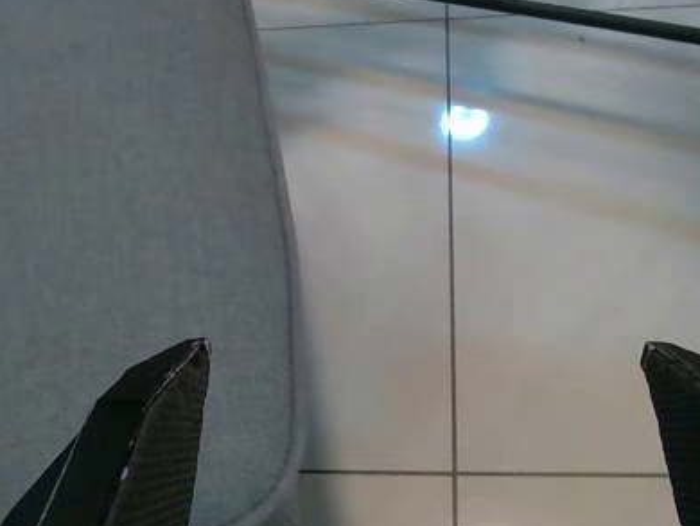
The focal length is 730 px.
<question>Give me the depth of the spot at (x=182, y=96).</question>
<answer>about 38.0 cm</answer>
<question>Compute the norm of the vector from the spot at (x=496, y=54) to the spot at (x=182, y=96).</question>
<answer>about 60.5 cm</answer>
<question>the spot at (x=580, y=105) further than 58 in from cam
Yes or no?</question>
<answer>no</answer>
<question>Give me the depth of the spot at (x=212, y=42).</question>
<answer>about 40.8 cm</answer>
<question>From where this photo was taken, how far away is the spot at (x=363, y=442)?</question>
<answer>about 64.0 cm</answer>
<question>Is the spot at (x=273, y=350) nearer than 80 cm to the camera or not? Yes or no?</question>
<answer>yes</answer>
